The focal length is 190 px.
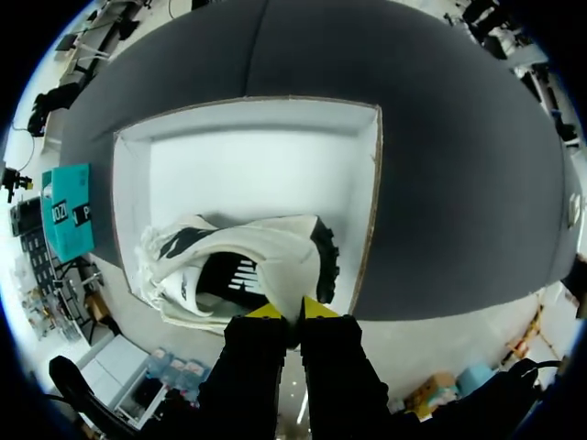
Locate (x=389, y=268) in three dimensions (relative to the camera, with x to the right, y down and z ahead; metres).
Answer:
(0.153, 0.070, 0.282)

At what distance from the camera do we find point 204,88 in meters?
0.25

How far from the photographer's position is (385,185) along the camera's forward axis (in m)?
0.26

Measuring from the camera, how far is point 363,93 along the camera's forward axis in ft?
0.74

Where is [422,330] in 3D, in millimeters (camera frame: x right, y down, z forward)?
(1009, 832, 1114)

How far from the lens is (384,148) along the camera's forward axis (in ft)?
0.80

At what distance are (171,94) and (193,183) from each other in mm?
200

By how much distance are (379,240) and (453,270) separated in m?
0.18

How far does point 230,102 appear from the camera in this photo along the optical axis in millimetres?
155

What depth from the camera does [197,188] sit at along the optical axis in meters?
0.29

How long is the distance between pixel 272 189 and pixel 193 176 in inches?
5.59

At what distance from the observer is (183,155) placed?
0.917ft

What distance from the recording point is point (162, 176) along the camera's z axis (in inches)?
11.51

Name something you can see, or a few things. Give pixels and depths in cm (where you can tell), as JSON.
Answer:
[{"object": "dark table", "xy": [439, 183], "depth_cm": 24.1}, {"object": "shoe", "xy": [247, 269]}, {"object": "white box", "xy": [267, 156], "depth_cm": 26.6}]

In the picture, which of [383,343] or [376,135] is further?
[383,343]

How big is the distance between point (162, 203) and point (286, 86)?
11.73 inches

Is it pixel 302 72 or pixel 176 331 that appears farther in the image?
pixel 176 331

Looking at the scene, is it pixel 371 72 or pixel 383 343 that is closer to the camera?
pixel 371 72
